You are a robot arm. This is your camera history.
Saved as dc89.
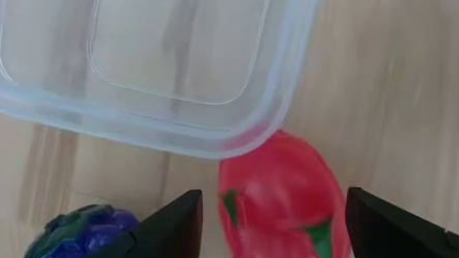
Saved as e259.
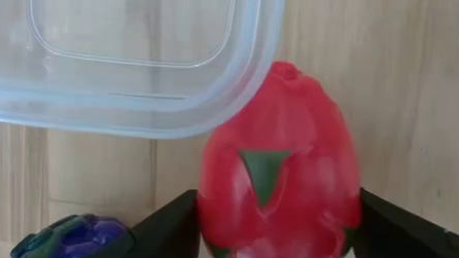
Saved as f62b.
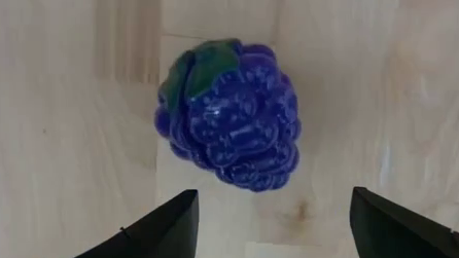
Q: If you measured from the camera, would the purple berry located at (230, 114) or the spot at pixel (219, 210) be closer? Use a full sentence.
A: Comparing the purple berry located at (230, 114) with the spot at pixel (219, 210), the nearer to the camera is the purple berry located at (230, 114).
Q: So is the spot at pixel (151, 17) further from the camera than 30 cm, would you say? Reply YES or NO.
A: NO
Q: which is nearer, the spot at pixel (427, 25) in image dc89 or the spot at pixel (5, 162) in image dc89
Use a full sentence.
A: Of the spot at pixel (5, 162) in image dc89 and the spot at pixel (427, 25) in image dc89, the one nearer the lens is the spot at pixel (427, 25) in image dc89.
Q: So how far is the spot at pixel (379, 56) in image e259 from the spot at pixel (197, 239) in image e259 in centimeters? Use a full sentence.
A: The Euclidean distance from the spot at pixel (379, 56) in image e259 to the spot at pixel (197, 239) in image e259 measures 8.6 cm.
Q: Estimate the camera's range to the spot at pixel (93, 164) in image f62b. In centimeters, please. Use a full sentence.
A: The spot at pixel (93, 164) in image f62b lies at roughly 15.7 cm from the camera.
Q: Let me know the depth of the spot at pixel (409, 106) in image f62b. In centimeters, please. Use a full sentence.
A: The distance from the camera to the spot at pixel (409, 106) in image f62b is 14.7 cm.
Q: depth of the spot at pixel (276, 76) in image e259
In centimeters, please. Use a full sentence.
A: The spot at pixel (276, 76) in image e259 lies at roughly 9.3 cm from the camera.
